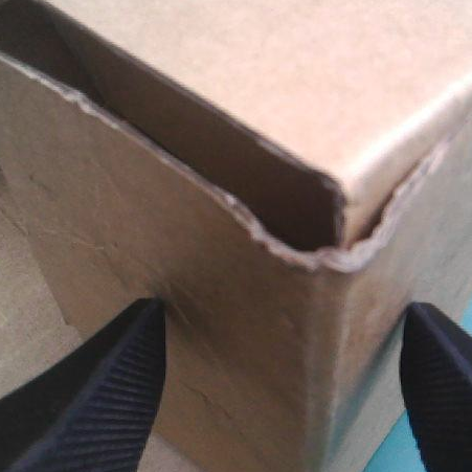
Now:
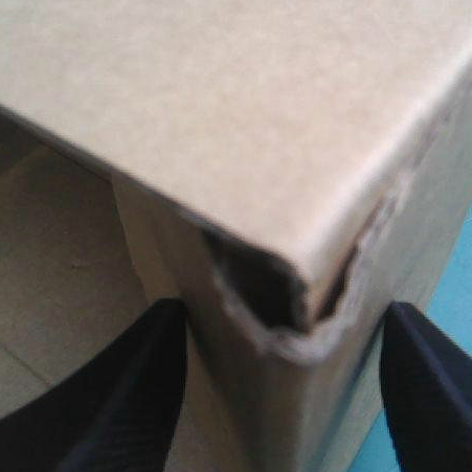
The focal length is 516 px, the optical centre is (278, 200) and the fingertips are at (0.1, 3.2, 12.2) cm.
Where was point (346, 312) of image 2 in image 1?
[381, 237]
